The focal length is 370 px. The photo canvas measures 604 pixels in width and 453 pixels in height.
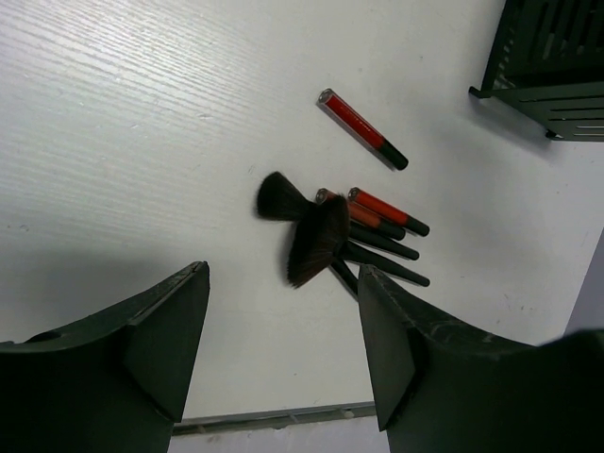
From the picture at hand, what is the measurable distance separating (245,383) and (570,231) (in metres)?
0.530

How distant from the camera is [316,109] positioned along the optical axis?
0.285 meters

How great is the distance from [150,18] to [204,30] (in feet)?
0.105

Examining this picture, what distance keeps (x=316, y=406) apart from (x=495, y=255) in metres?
0.288

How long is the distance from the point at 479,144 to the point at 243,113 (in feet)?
0.895

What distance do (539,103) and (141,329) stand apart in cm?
40.1

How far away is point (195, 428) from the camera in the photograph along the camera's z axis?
0.298 meters

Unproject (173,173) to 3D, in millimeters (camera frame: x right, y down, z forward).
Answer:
(-80, -37, 242)

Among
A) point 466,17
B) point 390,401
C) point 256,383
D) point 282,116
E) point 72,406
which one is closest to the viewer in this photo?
point 72,406

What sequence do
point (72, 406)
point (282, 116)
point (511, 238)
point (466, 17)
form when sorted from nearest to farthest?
point (72, 406), point (282, 116), point (466, 17), point (511, 238)

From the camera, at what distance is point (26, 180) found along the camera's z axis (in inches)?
7.98

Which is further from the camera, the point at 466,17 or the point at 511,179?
the point at 511,179

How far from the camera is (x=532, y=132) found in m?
0.440

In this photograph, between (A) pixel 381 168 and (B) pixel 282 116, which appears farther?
(A) pixel 381 168

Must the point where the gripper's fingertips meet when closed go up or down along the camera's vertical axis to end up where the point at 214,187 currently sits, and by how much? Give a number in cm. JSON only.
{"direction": "up", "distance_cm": 4.6}

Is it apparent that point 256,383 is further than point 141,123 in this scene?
Yes

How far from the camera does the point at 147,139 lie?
9.03 inches

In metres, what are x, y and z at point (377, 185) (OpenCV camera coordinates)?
(0.075, -0.040, 0.334)

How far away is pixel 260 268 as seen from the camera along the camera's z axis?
29.2 cm

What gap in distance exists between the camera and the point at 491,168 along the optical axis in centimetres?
41.5

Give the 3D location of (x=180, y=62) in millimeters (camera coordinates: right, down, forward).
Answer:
(-71, -104, 228)

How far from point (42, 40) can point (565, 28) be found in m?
0.384

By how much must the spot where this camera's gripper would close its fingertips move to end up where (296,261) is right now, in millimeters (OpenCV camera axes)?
(7, 8, 140)

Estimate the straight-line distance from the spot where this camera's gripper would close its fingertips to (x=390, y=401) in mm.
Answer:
67

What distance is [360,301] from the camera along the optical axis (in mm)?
140

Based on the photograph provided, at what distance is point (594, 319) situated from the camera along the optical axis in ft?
2.096

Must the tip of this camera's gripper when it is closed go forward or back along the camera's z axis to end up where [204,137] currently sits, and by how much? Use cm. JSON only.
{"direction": "forward", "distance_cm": 9.7}
